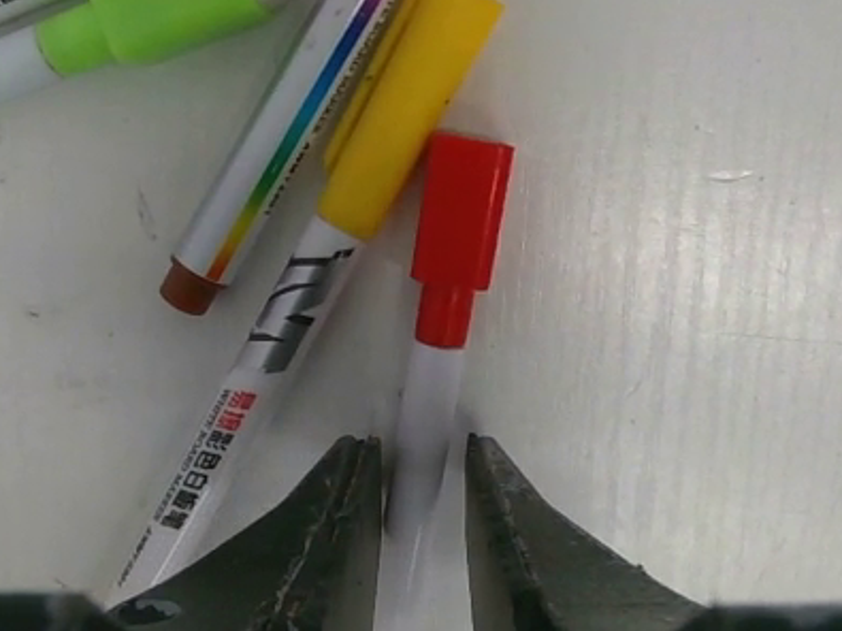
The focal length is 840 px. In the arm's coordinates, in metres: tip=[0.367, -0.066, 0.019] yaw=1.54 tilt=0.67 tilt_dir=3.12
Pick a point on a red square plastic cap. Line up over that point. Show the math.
Red square plastic cap: at (470, 169)
Where the gripper would land: (421, 454)
Error right in the image ≈ 0.007 m
Error up in the image ≈ 0.049 m
Image right, in the arm's axes = (cos(yaw), sin(yaw)) = (cos(1.54), sin(1.54)) = (0.031, 1.000)
Image up, in the arm's axes = (-sin(yaw), cos(yaw)) = (-1.000, 0.031)
Move = error right × image right + error up × image up = 0.007 × (0.031, 1.000) + 0.049 × (-1.000, 0.031) = (-0.049, 0.009) m
New position = tip + move = (0.367, -0.066) + (-0.049, 0.009) = (0.318, -0.057) m
Distance to move = √((-0.049)² + 0.009²) = 0.050 m
Lined up before moving (within 0.02 m)? 0.050 ≥ 0.02, so no
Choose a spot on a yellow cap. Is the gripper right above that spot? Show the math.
Yellow cap: at (431, 45)
Where the gripper would land: (421, 454)
Error right in the image ≈ 0.002 m
Error up in the image ≈ 0.068 m
Image right, in the arm's axes = (cos(yaw), sin(yaw)) = (cos(1.54), sin(1.54)) = (0.031, 1.000)
Image up, in the arm's axes = (-sin(yaw), cos(yaw)) = (-1.000, 0.031)
Move = error right × image right + error up × image up = 0.002 × (0.031, 1.000) + 0.068 × (-1.000, 0.031) = (-0.068, 0.004) m
New position = tip + move = (0.367, -0.066) + (-0.068, 0.004) = (0.299, -0.062) m
Distance to move = √((-0.068)² + 0.004²) = 0.068 m
Lined up (within 0.02 m)? 0.068 ≥ 0.02, so no
